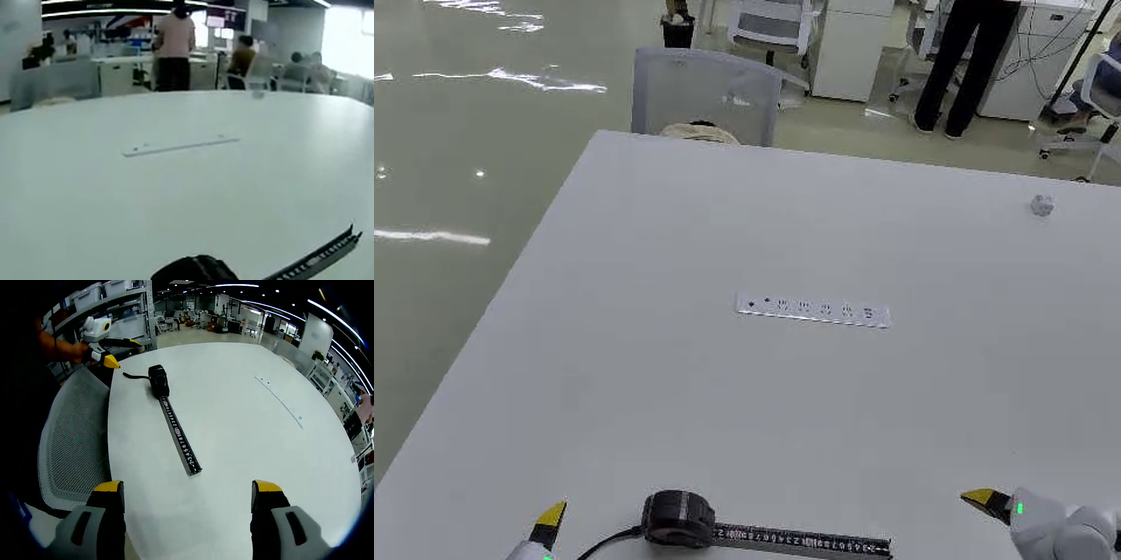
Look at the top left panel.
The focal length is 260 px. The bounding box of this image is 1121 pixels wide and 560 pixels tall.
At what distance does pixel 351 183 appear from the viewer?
0.49 metres

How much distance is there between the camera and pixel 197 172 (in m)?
0.50

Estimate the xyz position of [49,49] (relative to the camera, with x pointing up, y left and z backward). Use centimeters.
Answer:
(131.2, 188.0, -314.9)

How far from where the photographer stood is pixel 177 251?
0.999 feet

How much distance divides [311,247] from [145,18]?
6837 mm

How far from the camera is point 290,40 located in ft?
20.84

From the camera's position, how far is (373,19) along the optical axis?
4098 mm

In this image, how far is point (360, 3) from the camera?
14.099 ft

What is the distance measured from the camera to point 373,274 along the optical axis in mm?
253

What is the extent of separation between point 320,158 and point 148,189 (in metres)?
0.43

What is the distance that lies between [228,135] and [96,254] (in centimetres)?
49.1

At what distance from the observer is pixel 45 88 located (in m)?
1.08

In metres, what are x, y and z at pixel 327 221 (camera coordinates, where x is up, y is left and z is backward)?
(-0.124, -0.226, -0.366)

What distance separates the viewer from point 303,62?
12.559 ft

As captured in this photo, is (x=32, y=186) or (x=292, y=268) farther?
(x=32, y=186)

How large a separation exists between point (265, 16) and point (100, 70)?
571.3 centimetres

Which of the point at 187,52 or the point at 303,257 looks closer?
the point at 303,257

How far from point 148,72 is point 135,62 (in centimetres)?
23.9

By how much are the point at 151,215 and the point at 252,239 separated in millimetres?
148

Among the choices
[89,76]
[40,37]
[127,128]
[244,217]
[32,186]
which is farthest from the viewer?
[40,37]

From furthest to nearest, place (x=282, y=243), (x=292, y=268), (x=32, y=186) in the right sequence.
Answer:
(x=32, y=186) → (x=282, y=243) → (x=292, y=268)

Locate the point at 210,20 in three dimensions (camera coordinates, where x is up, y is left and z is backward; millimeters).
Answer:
(1834, -338, -3735)

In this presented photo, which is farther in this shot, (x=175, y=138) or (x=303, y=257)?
(x=175, y=138)
